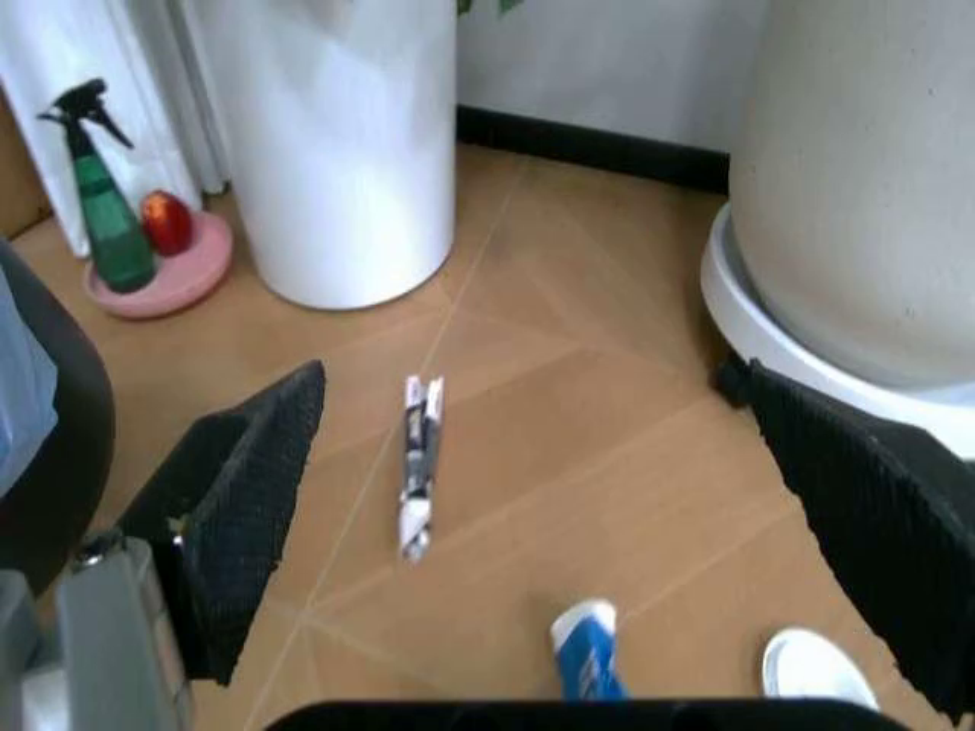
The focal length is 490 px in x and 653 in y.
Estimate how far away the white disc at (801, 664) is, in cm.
41.6
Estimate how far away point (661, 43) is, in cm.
88.1
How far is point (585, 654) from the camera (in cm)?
40.2
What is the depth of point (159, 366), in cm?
67.2
